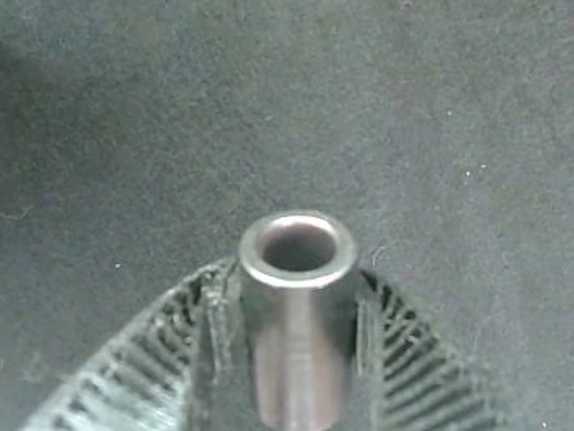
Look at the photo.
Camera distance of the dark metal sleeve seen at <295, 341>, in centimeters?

approximately 11.8 centimeters

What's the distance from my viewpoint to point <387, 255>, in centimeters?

approximately 23.1 centimeters

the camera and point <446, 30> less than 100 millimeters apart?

no

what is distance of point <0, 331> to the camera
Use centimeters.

approximately 25.2 centimeters

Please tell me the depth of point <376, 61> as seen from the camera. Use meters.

approximately 0.220 meters

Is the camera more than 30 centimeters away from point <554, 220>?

no

